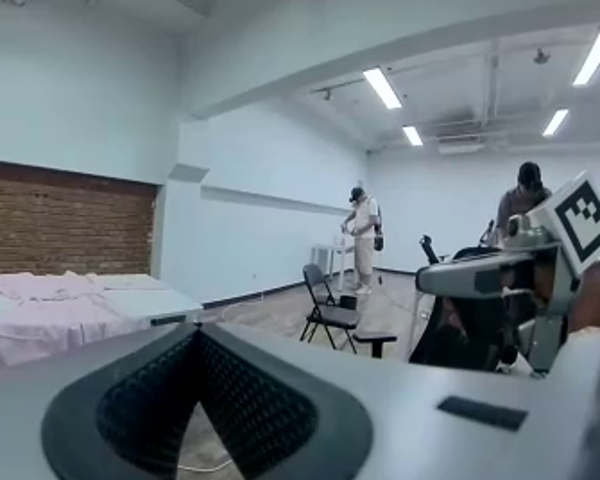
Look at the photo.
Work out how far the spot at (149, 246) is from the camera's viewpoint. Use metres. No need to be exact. I'd say 2.38 m.
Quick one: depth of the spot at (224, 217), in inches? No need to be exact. Somewhere near 127 in.
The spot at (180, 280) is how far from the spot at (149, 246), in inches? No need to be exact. They're about 18 in apart.
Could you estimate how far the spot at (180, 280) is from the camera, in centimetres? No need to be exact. Looks like 252 cm.
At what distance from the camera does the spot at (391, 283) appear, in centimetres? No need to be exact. That's 586 cm.
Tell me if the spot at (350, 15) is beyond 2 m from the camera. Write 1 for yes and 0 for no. 0
